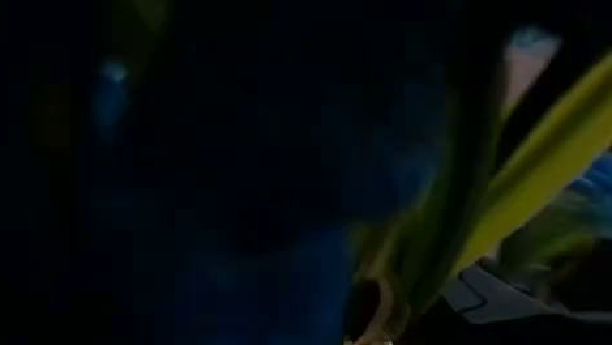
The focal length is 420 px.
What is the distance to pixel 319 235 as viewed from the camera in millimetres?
60

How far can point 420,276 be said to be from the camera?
0.07 meters

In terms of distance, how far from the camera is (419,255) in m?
0.07

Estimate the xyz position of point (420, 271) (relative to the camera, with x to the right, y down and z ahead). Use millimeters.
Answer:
(20, 17, 72)

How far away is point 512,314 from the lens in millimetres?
56

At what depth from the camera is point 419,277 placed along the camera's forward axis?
73 millimetres

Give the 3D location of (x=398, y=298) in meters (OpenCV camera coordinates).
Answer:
(0.017, 0.023, 0.076)

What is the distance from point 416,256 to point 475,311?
15 millimetres

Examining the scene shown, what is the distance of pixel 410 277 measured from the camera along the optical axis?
0.07 meters

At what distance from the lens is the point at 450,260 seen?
0.07 m

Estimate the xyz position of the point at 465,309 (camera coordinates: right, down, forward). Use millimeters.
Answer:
(23, 20, 61)

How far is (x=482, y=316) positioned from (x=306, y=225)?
0.089 ft

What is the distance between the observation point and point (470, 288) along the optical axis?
6.6 cm

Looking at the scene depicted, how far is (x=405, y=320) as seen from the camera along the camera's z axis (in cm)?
7.8
